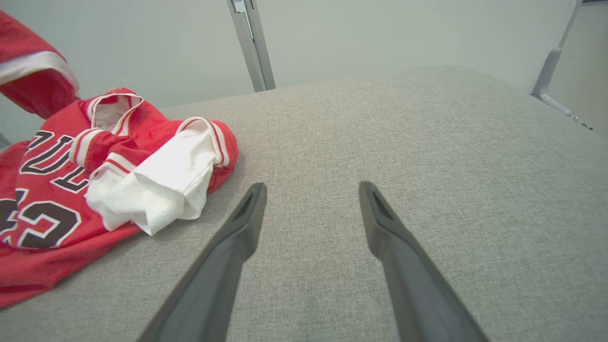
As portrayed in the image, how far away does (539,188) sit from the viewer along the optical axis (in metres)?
0.17

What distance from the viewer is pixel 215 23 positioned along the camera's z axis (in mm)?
590

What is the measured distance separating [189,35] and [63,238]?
0.60 m

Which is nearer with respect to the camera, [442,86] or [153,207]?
[153,207]

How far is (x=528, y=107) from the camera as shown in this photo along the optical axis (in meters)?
0.26

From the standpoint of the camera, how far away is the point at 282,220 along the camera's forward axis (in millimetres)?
181

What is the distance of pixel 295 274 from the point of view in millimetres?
149

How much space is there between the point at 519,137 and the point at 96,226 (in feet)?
1.26

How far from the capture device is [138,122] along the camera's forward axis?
0.30 meters

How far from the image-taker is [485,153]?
20.7 cm

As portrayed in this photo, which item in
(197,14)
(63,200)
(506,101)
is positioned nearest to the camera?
(63,200)

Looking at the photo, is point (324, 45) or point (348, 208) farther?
point (324, 45)

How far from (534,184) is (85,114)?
0.44m

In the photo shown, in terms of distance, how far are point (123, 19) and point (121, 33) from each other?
3.7 centimetres

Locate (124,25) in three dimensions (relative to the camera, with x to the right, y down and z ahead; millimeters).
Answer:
(-461, -371, 579)

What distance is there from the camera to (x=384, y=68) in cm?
68.7

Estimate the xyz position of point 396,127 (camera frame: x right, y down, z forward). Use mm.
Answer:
(100, -46, 252)

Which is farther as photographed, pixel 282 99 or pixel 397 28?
pixel 397 28

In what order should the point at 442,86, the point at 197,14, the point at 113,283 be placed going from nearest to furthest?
the point at 113,283, the point at 442,86, the point at 197,14

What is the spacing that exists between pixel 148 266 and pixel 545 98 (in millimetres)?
1099

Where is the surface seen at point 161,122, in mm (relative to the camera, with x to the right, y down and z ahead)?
(-188, -63, 305)

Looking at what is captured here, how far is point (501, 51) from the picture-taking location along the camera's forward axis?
66.0 centimetres

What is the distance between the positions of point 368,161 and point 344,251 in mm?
92
